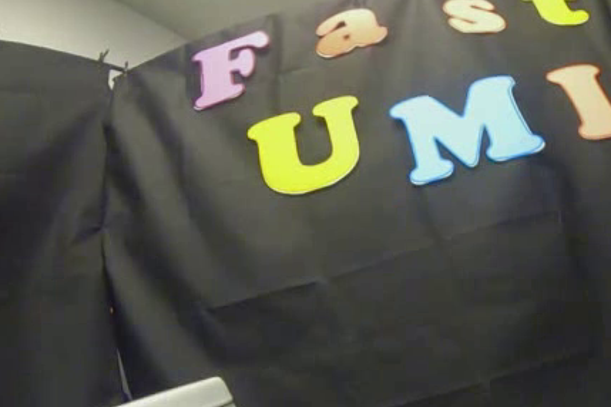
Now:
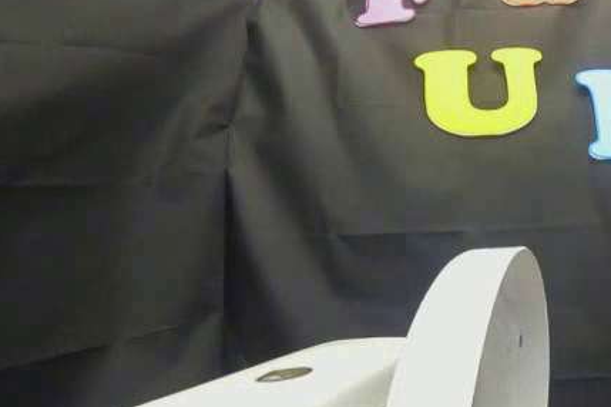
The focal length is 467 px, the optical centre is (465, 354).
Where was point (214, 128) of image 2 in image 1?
[88, 232]
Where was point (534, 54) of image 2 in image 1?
[351, 100]
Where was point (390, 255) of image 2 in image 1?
[255, 319]
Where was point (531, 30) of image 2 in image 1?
[347, 77]
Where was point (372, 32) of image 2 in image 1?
[209, 113]
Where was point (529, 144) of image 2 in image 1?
[356, 187]
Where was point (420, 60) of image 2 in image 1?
[252, 131]
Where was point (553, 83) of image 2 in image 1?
[371, 123]
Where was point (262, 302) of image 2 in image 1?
[154, 380]
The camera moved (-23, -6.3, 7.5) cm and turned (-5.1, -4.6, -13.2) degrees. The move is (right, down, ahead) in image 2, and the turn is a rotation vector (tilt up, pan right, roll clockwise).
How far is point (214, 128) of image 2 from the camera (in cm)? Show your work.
Match in image 1: (88, 232)
Lens distortion: too large to triangulate
Estimated depth: about 90.8 cm
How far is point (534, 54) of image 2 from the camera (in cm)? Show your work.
Match in image 1: (351, 100)
Lens distortion: too large to triangulate
Estimated depth: about 103.3 cm
